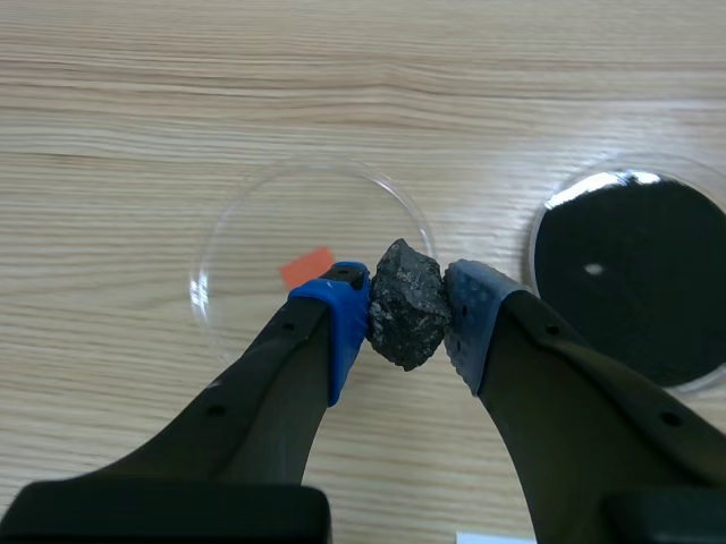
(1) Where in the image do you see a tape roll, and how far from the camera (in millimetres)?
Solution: can't see any tape roll
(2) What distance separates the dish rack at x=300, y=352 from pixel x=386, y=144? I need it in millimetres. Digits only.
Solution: not visible
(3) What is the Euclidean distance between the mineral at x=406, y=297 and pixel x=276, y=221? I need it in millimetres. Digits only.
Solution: 81
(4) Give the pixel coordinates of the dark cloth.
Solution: not in view
